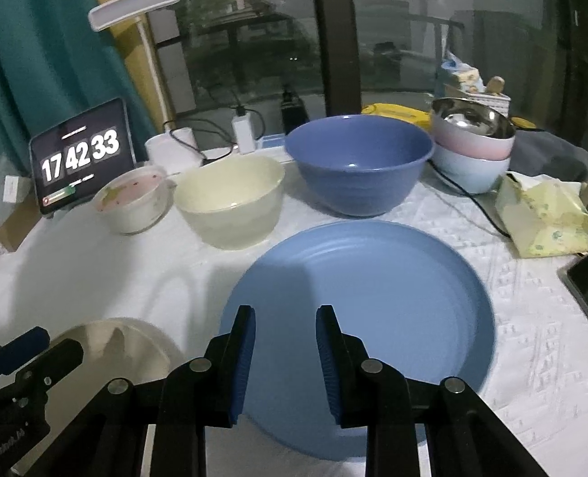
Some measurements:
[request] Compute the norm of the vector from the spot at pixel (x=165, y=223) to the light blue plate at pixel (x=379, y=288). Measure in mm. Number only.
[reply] 283
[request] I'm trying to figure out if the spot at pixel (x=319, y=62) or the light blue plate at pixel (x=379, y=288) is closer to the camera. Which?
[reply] light blue plate at pixel (x=379, y=288)
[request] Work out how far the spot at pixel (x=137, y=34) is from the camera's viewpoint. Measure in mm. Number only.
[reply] 328
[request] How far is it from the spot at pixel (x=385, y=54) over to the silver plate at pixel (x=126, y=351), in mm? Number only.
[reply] 689
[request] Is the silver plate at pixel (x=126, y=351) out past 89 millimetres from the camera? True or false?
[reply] true
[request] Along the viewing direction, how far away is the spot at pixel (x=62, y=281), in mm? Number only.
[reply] 274
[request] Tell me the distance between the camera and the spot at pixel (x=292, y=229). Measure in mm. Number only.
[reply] 308
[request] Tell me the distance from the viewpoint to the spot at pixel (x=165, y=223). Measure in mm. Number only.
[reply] 349
